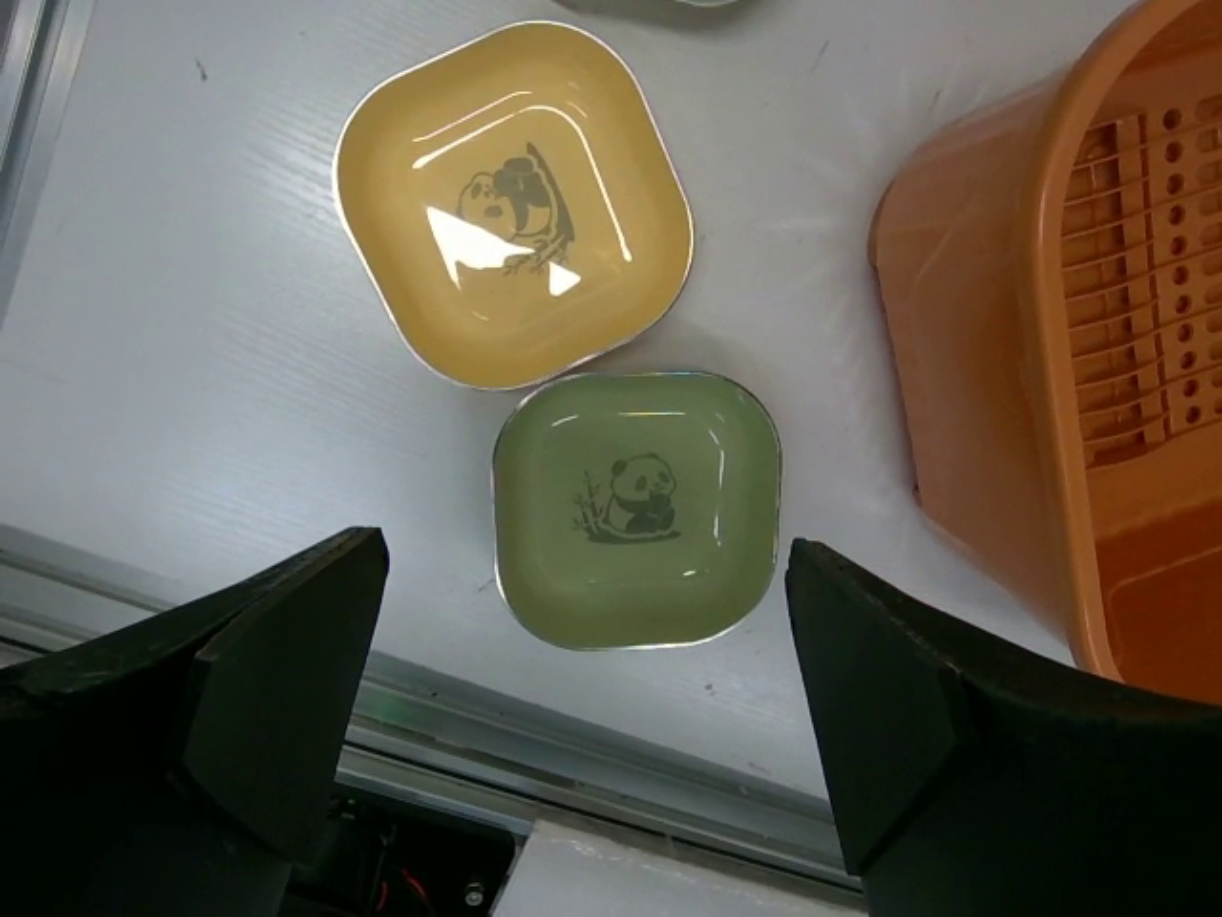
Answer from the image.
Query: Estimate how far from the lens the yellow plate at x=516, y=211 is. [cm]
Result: About 36.0 cm from the camera.
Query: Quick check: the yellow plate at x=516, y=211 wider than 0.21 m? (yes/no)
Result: No
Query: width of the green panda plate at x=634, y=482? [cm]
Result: The green panda plate at x=634, y=482: about 14.4 cm.
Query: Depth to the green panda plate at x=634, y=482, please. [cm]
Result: Its depth is about 40.2 cm.
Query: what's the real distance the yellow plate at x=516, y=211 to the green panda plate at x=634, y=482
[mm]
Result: It comes to 149 mm.
